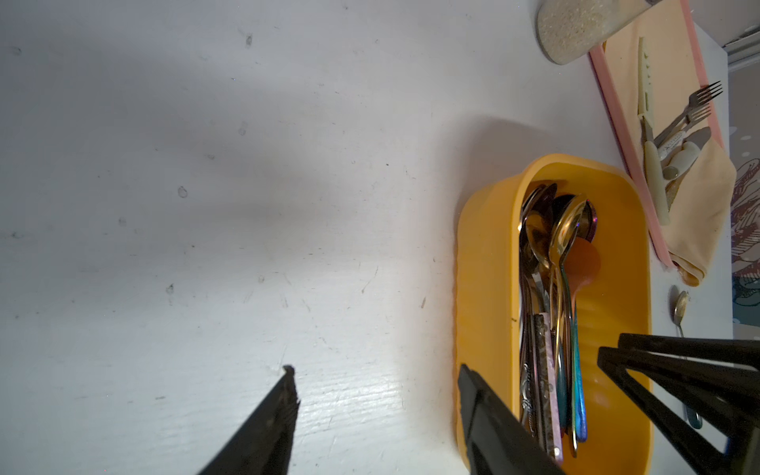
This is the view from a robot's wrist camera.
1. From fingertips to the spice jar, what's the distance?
32.5cm
